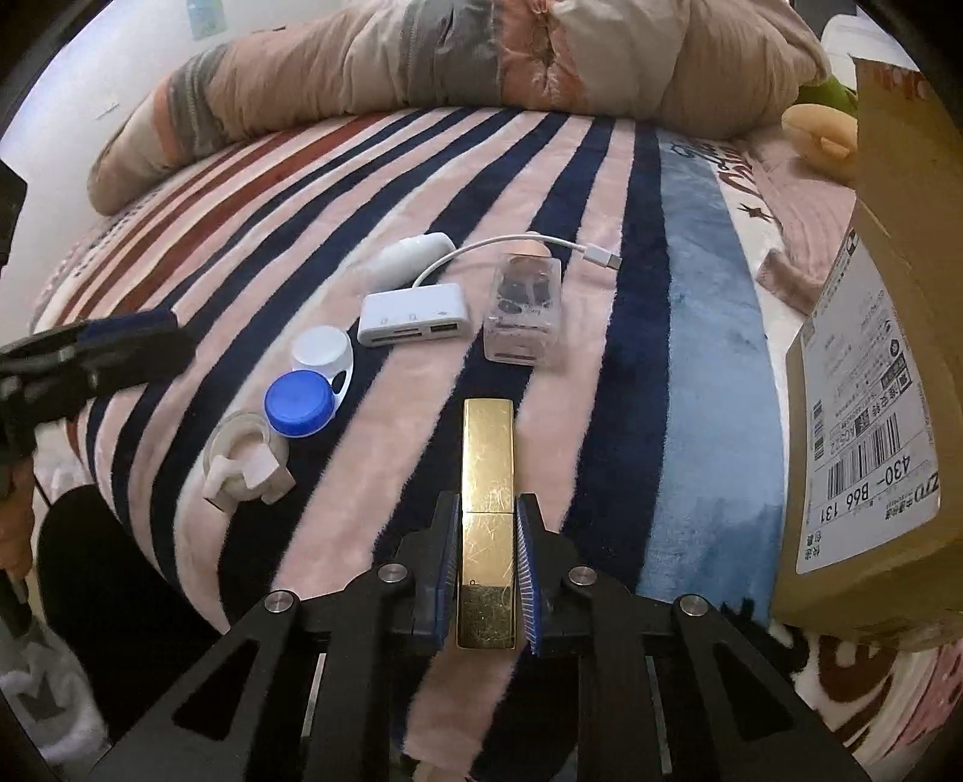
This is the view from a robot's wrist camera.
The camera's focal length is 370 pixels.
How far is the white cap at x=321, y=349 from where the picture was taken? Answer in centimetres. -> I'd estimate 15.9 cm.
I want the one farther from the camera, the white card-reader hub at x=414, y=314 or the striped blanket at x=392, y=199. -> My answer is the striped blanket.
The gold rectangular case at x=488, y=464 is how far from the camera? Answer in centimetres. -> Around 12.3 cm.
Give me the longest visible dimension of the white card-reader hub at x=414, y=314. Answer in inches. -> That's around 2.1 in.
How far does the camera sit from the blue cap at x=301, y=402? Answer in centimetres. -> Estimated at 13.9 cm.
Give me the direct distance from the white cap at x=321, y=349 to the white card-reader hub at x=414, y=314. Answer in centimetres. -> Estimated: 4.7 cm.
